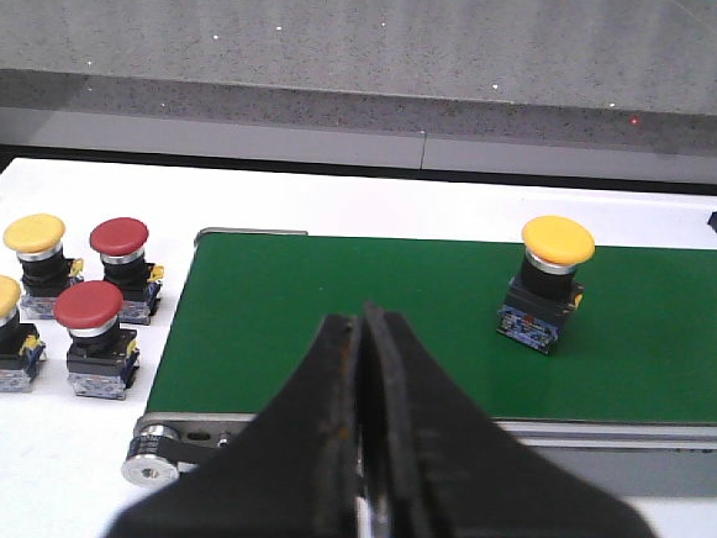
Is the yellow button at pixel x=559, y=241's width under 49 millimetres? Answer yes or no.
Answer:
yes
